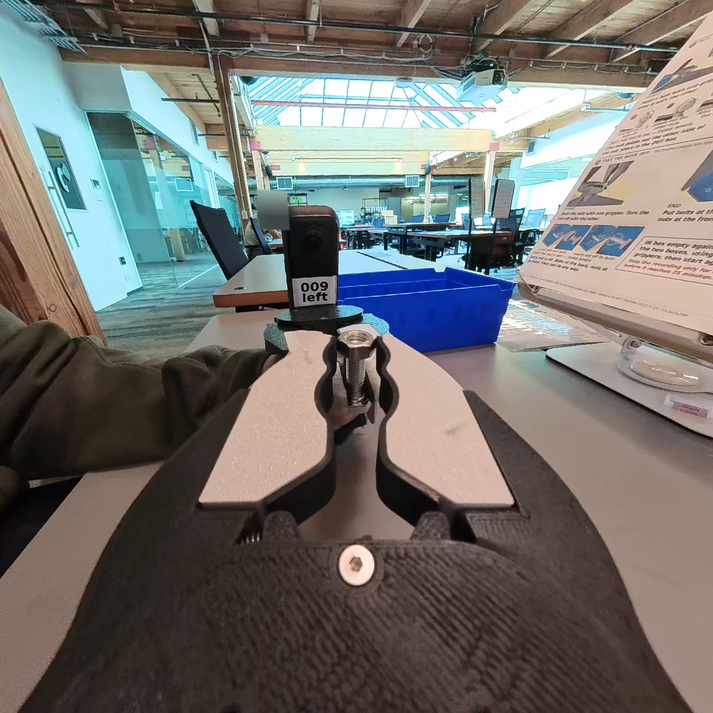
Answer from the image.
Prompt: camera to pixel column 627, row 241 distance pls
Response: Roughly 0.33 m.

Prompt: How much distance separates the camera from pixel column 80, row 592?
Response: I'd say 0.18 m.

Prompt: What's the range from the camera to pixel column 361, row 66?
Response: About 4.33 m.

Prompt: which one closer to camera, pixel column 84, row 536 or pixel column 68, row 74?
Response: It's pixel column 84, row 536.

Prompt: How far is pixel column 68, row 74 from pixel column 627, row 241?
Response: Estimated: 6.27 m.

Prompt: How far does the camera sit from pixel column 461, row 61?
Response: Roughly 4.36 m from the viewpoint.

